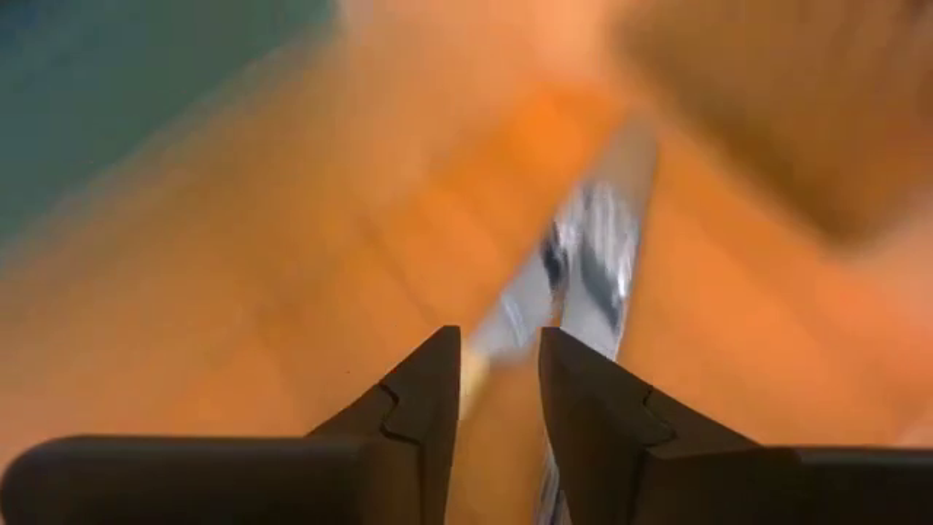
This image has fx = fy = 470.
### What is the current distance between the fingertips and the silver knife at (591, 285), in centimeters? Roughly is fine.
6 centimeters.

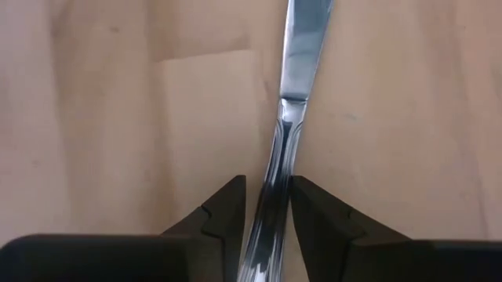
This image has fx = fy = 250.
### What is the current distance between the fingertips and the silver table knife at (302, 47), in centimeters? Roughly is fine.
6 centimeters.

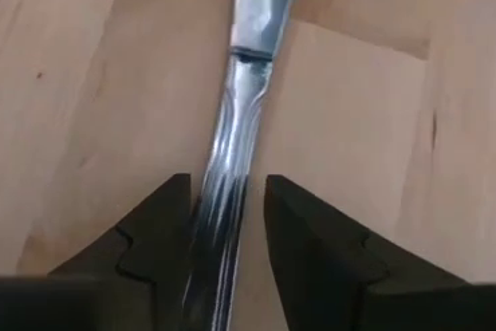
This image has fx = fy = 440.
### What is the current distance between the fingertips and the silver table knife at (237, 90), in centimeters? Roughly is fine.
3 centimeters.

